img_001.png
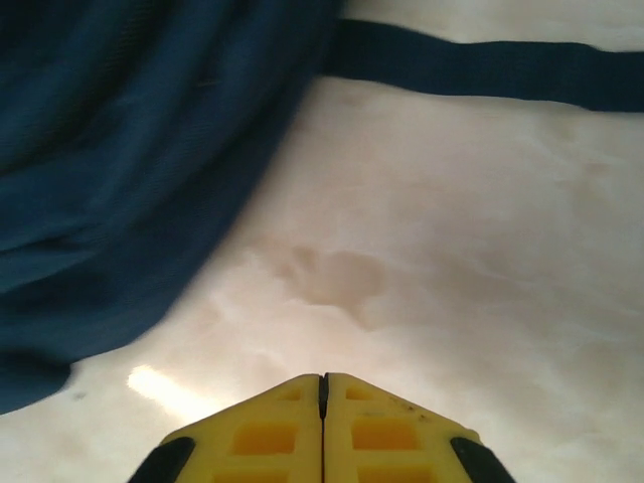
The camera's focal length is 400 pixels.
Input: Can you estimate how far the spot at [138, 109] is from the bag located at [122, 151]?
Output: 0.014 m
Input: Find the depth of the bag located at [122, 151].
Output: 0.118 m
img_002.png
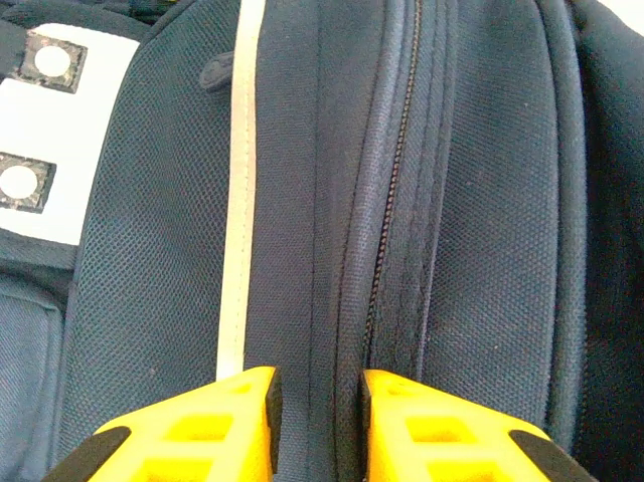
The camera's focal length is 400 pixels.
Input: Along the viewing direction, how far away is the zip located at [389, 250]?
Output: 0.088 m
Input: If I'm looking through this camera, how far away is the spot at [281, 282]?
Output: 0.117 m
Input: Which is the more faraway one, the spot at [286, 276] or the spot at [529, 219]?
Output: the spot at [286, 276]
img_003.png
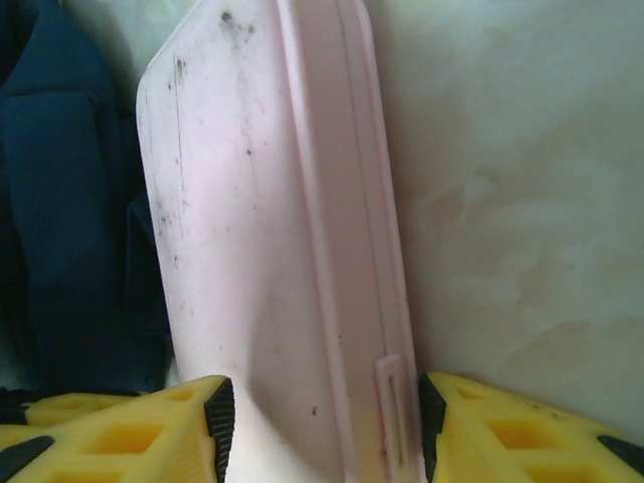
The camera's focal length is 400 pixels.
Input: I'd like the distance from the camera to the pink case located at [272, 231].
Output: 0.086 m
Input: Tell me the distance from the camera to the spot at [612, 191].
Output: 0.064 m
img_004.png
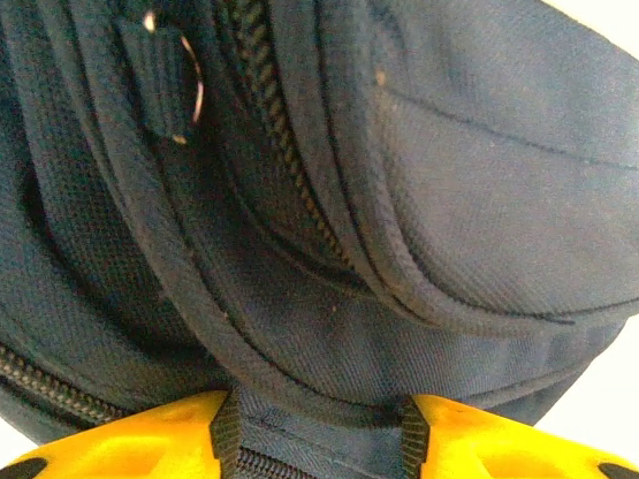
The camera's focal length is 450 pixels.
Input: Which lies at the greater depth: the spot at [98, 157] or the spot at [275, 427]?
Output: the spot at [275, 427]
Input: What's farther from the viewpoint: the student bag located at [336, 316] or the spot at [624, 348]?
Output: the spot at [624, 348]
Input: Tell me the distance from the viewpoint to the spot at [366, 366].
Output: 0.092 m
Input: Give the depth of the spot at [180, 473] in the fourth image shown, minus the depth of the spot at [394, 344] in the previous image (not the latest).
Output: -0.026 m
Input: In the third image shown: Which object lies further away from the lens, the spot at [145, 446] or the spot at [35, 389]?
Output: the spot at [35, 389]
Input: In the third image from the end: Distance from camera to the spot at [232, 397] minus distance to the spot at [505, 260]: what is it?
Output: -0.021 m
